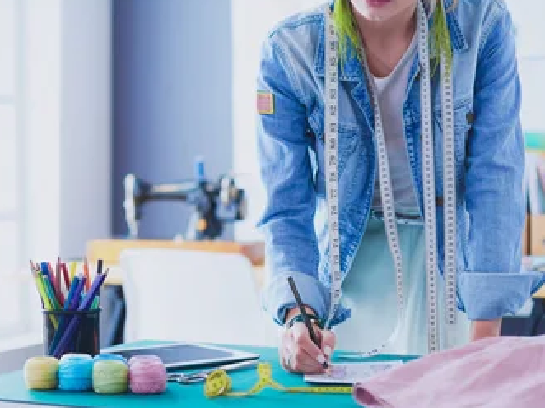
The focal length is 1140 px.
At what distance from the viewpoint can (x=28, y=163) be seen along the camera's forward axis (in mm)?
4582

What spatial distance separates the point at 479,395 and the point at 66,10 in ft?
11.6

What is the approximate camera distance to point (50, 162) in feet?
14.9

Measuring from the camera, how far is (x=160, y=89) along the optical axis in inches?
193

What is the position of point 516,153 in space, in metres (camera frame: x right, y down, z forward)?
(0.43, -0.09, 1.99)

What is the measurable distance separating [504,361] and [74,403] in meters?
0.56

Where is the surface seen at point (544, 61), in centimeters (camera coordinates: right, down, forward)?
(102, -54, 429)

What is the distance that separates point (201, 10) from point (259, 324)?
203cm

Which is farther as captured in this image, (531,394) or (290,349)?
(290,349)

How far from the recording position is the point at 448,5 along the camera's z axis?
6.54 feet

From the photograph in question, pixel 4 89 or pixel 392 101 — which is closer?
pixel 392 101

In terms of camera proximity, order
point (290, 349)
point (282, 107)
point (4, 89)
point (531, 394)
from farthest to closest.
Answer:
point (4, 89) → point (282, 107) → point (290, 349) → point (531, 394)

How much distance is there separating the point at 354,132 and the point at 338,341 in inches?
16.3

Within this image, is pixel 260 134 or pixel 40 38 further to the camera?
pixel 40 38

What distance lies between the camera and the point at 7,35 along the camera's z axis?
445cm

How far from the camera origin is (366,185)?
2.04 meters

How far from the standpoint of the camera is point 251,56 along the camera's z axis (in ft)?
15.5

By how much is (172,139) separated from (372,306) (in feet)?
9.38

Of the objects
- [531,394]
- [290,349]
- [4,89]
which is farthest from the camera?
[4,89]

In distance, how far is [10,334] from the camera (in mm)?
4448

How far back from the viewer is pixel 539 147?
430 centimetres

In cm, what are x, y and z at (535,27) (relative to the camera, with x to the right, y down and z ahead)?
(100, -67, 430)

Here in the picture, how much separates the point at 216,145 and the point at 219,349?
2.98 metres
